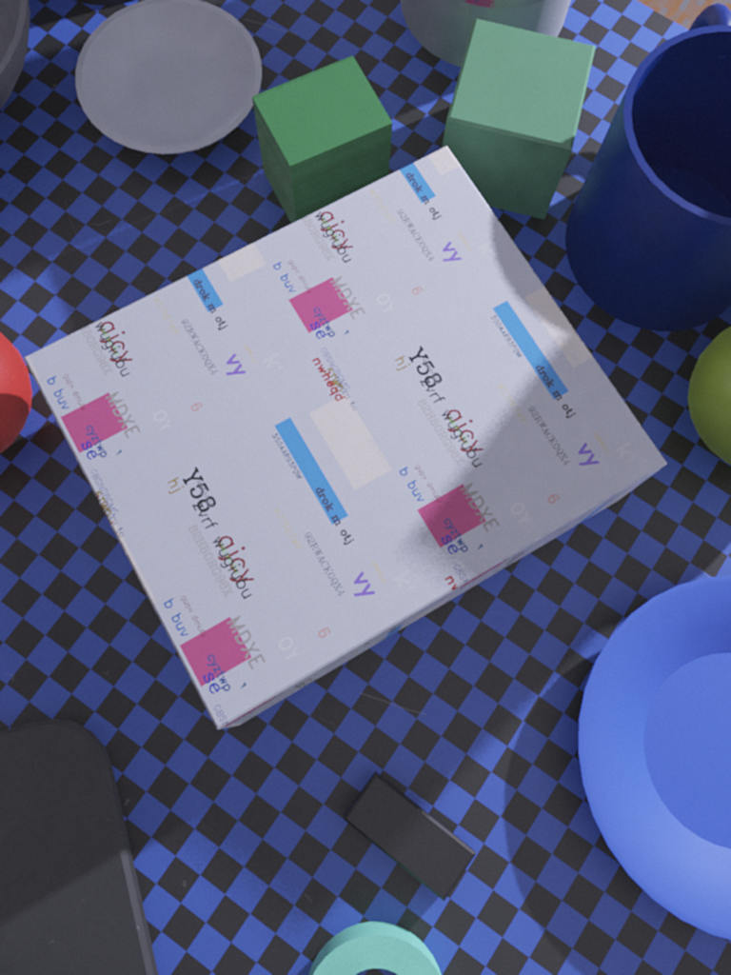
Operator: How far from the camera would you say the mug at pixel (641, 221) is, in millimeters? Tell me briefly.
Robot: 334 millimetres or so.
Operator: Any idea how far the bowl at pixel (168, 75) is from the mug at pixel (641, 221), in millimeters? Tell me briefly.
Robot: Estimated: 249 millimetres.
Operator: How much more depth does the bowl at pixel (168, 75) have than the block at pixel (409, 835), in millimeters? Tell me briefly.
Robot: Approximately 94 millimetres.
Operator: I need to know which is nearer the camera, point (573, 378) or point (595, 269). Tell me briefly.
Robot: Point (573, 378) is the nearer one.
Operator: Point (436, 478) and the block at pixel (409, 835): distance, in millimeters? Tell me briefly.
Robot: Approximately 141 millimetres.
Operator: What is the distance between the camera and point (195, 293), in millimeters? Tell me briefly.
Robot: Approximately 329 millimetres.
